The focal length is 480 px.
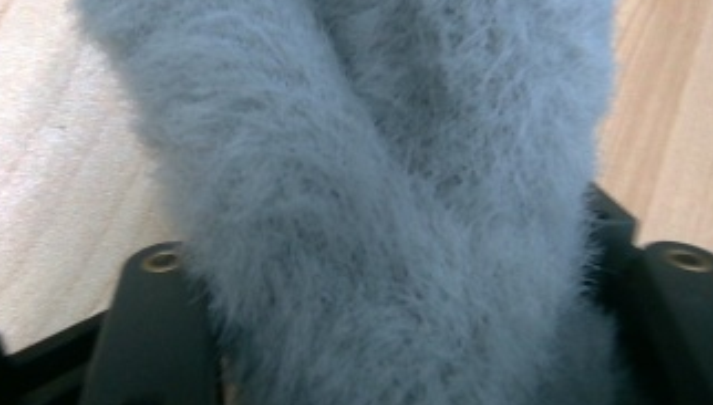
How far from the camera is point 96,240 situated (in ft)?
0.320

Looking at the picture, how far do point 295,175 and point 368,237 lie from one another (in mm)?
14

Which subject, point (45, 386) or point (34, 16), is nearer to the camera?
point (45, 386)

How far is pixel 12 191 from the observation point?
0.313 ft

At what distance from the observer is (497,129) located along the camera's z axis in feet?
0.236

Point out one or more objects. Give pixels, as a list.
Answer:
- sock (373, 133)

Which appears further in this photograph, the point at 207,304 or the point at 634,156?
the point at 634,156

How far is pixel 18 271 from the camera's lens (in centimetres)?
9.3

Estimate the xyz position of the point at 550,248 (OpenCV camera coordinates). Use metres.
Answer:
(0.030, 0.007, 0.073)

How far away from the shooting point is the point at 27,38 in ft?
0.336

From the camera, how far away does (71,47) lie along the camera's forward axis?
0.105m

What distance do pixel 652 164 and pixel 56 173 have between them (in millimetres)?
160

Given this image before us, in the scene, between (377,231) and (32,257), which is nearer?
(377,231)

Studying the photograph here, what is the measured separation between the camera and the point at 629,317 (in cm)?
7.4

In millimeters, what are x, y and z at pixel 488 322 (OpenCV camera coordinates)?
(19, 17, 67)

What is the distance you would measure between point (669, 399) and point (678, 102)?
0.434ft

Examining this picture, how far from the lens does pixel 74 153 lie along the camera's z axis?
0.100 m

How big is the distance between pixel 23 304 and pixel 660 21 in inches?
7.99
